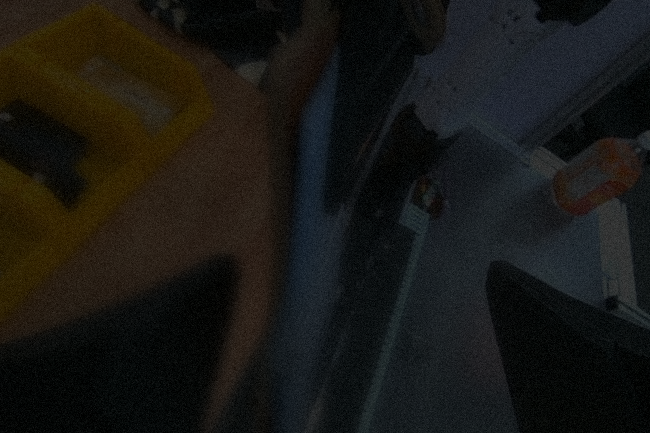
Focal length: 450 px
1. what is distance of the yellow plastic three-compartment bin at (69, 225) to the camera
0.417 metres.
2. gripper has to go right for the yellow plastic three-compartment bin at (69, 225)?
No.
